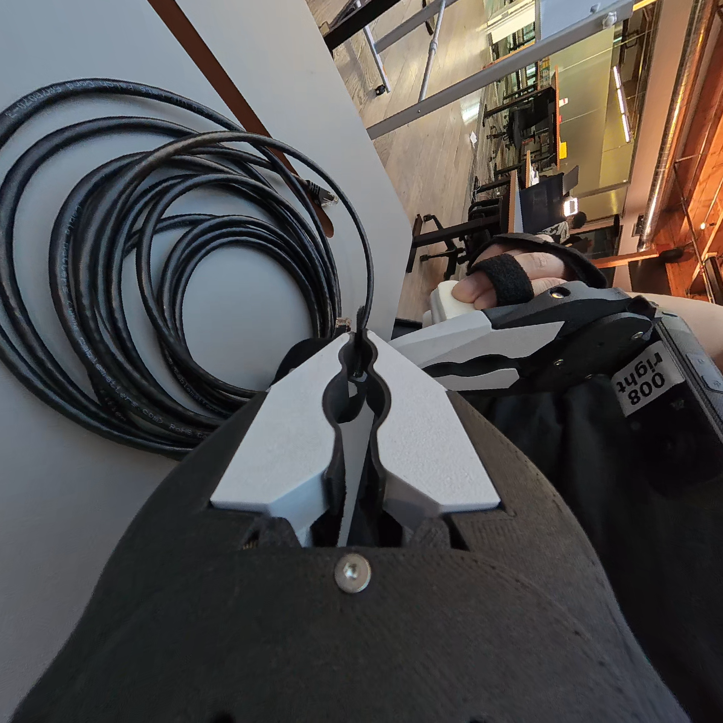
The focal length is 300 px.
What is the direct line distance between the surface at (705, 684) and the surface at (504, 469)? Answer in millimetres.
That's roughly 290 millimetres.
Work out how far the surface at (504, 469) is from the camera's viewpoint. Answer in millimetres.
The depth is 71 millimetres.
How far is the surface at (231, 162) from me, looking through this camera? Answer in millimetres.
Depth: 211 millimetres.
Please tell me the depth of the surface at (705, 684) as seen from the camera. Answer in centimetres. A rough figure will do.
Estimated at 20 centimetres.
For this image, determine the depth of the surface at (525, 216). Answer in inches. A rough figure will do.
Its depth is about 94 inches.
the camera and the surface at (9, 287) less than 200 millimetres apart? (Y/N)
Y
